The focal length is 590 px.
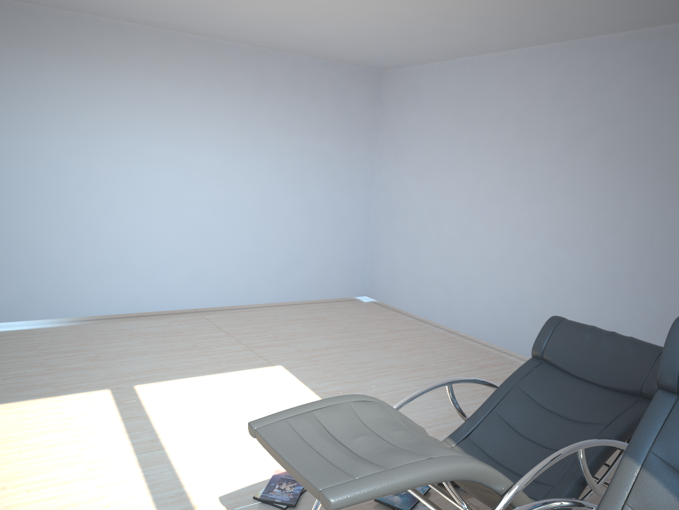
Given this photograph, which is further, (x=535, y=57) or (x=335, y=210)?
(x=335, y=210)

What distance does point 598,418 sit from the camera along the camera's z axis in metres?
2.75

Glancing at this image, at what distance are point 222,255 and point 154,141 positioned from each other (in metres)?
1.44

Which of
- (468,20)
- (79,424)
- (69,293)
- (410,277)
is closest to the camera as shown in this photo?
(79,424)

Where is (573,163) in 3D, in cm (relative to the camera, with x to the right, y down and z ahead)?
(205, -80, 515)

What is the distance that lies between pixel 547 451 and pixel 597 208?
9.39 feet

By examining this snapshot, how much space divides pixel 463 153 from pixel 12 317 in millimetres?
4764

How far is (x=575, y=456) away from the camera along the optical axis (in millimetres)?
2611

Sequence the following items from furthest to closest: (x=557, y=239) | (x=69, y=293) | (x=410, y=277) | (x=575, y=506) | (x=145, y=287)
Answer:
(x=410, y=277)
(x=145, y=287)
(x=69, y=293)
(x=557, y=239)
(x=575, y=506)

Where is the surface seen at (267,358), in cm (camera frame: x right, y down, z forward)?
(-63, 91, 515)

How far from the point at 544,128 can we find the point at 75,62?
4.39 metres

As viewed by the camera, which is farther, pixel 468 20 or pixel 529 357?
pixel 529 357

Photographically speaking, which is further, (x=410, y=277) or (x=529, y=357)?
(x=410, y=277)

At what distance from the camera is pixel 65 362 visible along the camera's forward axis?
471cm

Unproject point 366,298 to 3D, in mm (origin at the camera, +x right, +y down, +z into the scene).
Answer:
(356, 576, 7795)

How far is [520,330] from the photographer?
5.67m

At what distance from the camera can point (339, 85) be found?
7068 millimetres

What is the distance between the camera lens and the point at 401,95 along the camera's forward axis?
280 inches

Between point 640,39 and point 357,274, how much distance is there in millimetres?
4196

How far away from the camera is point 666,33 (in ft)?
14.7

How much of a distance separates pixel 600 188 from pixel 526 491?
317 centimetres

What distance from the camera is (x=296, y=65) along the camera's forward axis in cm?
672

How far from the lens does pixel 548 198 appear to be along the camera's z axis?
17.6ft
